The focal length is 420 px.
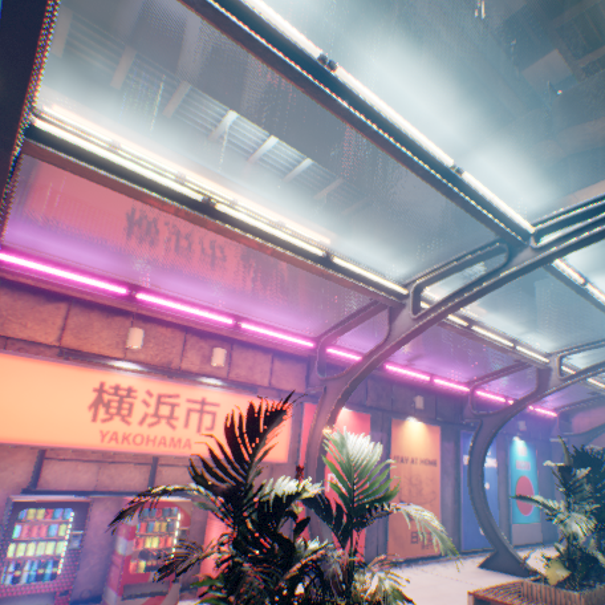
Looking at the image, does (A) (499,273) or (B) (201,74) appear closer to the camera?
(A) (499,273)

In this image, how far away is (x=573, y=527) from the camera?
6.81 meters

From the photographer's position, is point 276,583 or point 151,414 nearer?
point 276,583

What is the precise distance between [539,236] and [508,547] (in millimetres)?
10435

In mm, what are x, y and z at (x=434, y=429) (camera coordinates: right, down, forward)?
(4880, 4686, 14745)

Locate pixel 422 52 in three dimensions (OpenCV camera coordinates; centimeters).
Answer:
(393, -790, 1404)

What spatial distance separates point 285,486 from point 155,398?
5318 millimetres

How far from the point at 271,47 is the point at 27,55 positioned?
2.18m

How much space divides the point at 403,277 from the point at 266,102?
10780mm

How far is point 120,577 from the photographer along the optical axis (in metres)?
7.63

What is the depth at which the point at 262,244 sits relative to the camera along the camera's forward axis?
7.45 meters

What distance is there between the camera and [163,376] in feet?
32.8

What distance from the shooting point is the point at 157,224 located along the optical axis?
34326mm

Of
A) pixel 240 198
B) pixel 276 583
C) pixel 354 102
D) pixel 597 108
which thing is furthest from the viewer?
pixel 240 198

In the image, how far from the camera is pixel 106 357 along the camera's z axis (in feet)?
31.1

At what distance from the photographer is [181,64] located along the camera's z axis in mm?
13642

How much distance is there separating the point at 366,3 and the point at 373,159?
467cm

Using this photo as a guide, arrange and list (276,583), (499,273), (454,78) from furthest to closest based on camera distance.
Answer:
1. (454,78)
2. (499,273)
3. (276,583)

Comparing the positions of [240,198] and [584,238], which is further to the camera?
[240,198]

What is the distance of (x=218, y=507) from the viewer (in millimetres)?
4494

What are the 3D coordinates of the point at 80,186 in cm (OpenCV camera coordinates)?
(-1453, -748, 3114)

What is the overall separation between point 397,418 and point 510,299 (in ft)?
61.9

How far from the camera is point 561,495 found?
17364 mm
